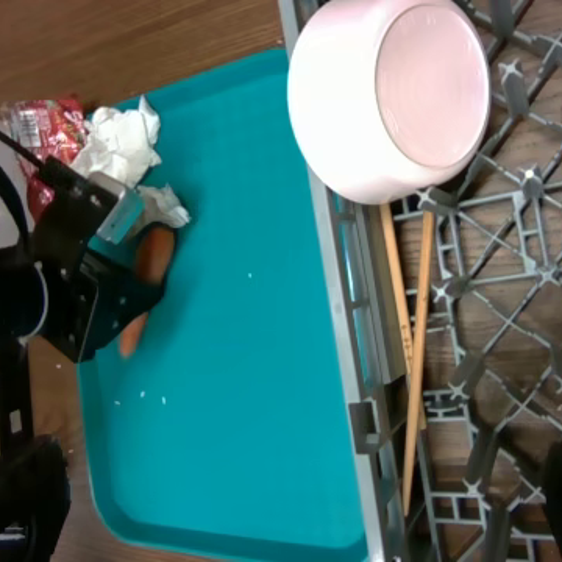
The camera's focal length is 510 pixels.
<question>whats the distance to the white bowl at pixel column 389, row 86 from the gripper fingers</question>
<answer>7.8 inches</answer>
<question>how far to the teal tray at pixel column 222, row 469 from the fingertips</question>
<answer>15.0 inches</answer>
